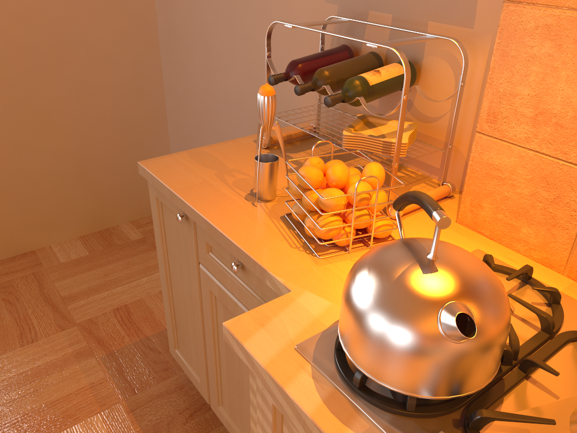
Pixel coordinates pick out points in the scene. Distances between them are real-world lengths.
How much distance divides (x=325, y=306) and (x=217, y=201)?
18.1 inches

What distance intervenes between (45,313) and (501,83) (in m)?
2.01

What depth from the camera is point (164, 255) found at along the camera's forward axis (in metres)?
1.56

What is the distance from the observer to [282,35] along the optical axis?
1734mm

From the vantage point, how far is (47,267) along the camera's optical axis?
2.46 m

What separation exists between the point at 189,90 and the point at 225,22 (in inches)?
20.1

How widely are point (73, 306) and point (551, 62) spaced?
6.74 ft

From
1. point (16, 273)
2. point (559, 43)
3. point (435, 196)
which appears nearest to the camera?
point (559, 43)

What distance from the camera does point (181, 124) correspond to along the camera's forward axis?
2.62 m

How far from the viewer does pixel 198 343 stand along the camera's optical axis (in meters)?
1.52

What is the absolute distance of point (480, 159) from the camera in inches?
42.1

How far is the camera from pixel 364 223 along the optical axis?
1.03 meters

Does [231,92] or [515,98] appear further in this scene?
[231,92]

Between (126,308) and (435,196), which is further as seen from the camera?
(126,308)

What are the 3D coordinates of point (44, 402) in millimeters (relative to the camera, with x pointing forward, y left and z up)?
(1761, 859, -656)

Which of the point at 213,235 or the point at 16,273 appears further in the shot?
the point at 16,273

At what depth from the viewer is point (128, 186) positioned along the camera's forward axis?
277cm

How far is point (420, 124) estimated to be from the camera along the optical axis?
4.47ft

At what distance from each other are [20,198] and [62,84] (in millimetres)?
595

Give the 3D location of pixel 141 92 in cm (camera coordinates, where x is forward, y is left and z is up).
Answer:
(260, 76, 64)

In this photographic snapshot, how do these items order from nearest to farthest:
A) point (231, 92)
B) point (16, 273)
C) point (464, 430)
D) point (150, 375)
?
point (464, 430), point (150, 375), point (231, 92), point (16, 273)

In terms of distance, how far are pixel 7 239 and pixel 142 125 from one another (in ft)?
2.91

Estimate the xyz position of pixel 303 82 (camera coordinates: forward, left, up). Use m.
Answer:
(1.38, -0.04, 0.37)
